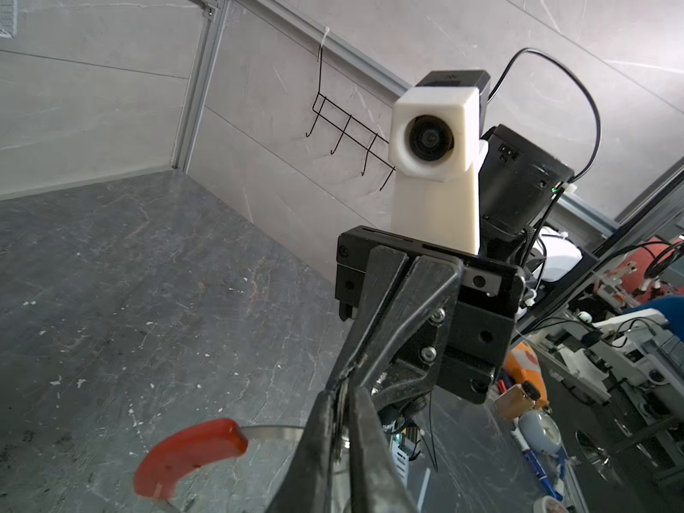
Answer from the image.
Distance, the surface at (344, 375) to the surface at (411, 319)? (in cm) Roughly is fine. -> That's roughly 4 cm.
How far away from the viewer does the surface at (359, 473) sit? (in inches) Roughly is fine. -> Looks like 3 in.
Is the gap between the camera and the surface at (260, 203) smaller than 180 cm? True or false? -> True.
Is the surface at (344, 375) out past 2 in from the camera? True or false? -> True.
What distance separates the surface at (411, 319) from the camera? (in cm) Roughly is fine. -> I'd estimate 12 cm.
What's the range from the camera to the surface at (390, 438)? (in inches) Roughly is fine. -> 22 in.
